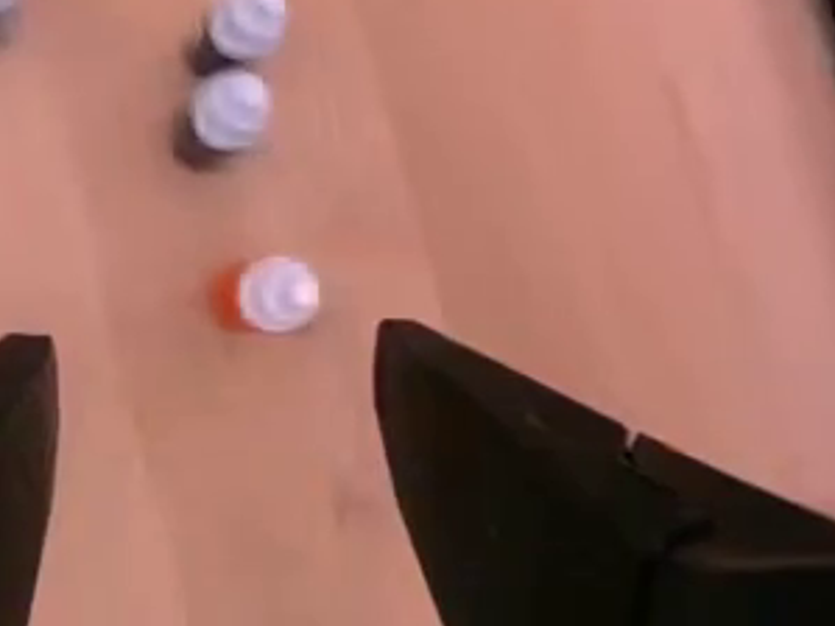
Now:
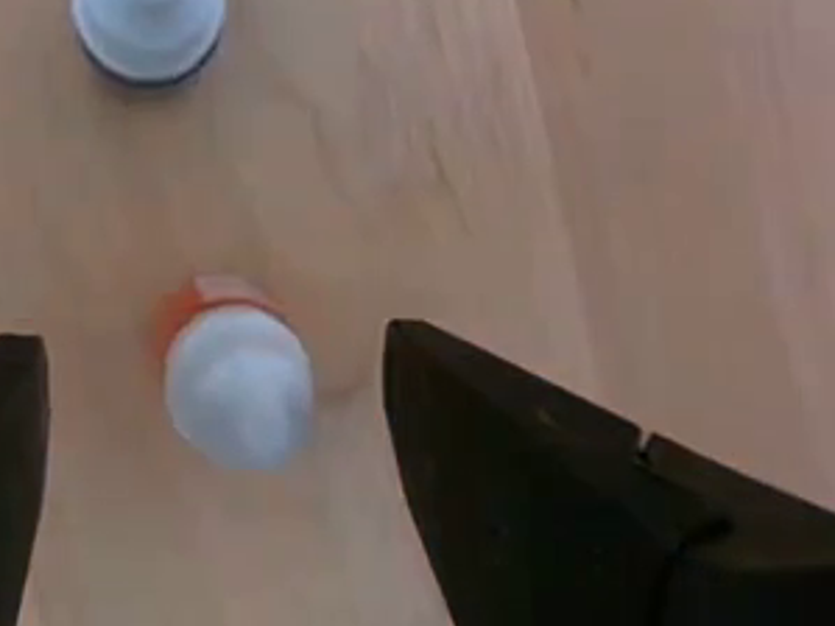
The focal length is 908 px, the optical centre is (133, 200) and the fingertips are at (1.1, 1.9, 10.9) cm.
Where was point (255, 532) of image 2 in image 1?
[267, 402]
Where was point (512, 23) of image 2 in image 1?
[387, 134]
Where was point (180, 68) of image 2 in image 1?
[250, 143]
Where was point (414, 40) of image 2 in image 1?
[338, 142]
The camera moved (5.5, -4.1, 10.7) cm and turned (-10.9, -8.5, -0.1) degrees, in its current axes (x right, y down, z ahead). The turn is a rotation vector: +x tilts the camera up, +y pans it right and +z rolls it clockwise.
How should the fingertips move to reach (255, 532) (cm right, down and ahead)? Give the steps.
In image 1: (267, 402)
Lens distortion: small
With the camera's turn undone = (267, 402) rotated by (10.9, 8.5, 0.1) degrees = (404, 230)
Parallax in y = 230 - 532 = -302 px
Pixels from centre = 230 - 200 = 30 px
Depth = (focal length * move down - pixels from centre * move ahead) / parallax = (908 * (-4.1) - 30 * 10.7) / (-302) = (-3722.8 - 321) / (-302) = -4043.8 / (-302) = 13.4 cm
Right of the camera = (x - centre x) * depth / focal length = (255 - 133) * 13.4 / 908 = 1.8 cm
Down from the camera = (y - centre y) * depth / focal length = (532 - 200) * 13.4 / 908 = 4.9 cm
From the fingertips = (right, down, depth) - fingertips = (1.8, 4.9, 13.4) - (1.1, 1.9, 10.9) = (0.7, 3.0, 2.5) cm
Between the fingers? no
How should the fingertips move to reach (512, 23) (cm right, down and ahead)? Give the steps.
In image 1: (387, 134)
Lens distortion: small
With the camera's turn undone = (387, 134) rotated by (10.9, 8.5, 0.1) degrees = (552, -53)
Parallax in y = -53 - 23 = -76 px
Pixels from centre = -53 - 200 = -253 px
Depth = (focal length * move down - pixels from centre * move ahead) / parallax = (908 * (-4.1) - (-253) * 10.7) / (-76) = (-3722.8 - (-2707.1)) / (-76) = -1015.7 / (-76) = 13.4 cm
Right of the camera = (x - centre x) * depth / focal length = (512 - 133) * 13.4 / 908 = 5.6 cm
Down from the camera = (y - centre y) * depth / focal length = (23 - 200) * 13.4 / 908 = -2.6 cm
From the fingertips = (right, down, depth) - fingertips = (5.6, -2.6, 13.4) - (1.1, 1.9, 10.9) = (4.5, -4.5, 2.5) cm
Between the fingers? no
